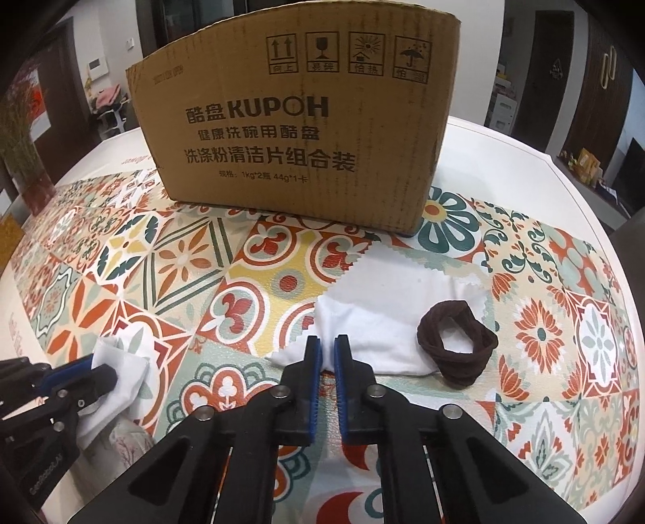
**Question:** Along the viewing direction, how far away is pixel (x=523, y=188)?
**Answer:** I'd say 23.0cm.

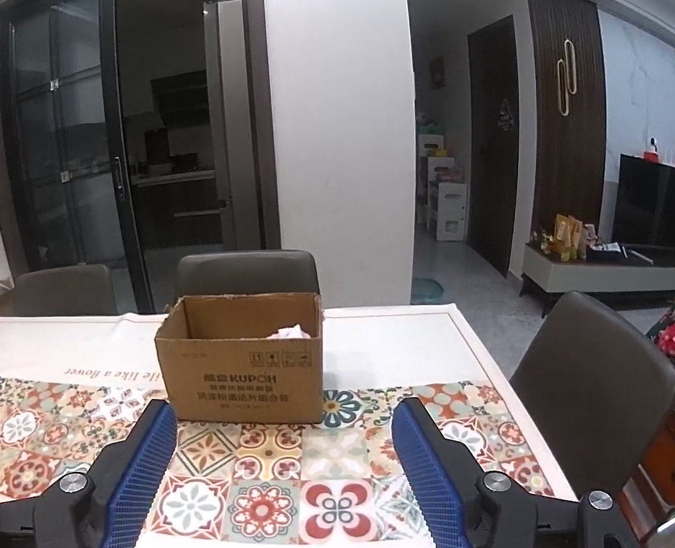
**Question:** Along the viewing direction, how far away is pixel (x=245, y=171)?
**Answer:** I'd say 169.0cm.

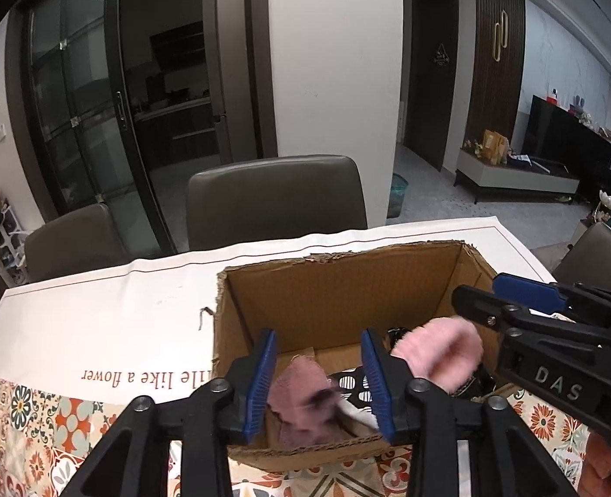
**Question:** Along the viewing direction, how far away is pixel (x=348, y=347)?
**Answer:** I'd say 29.9cm.

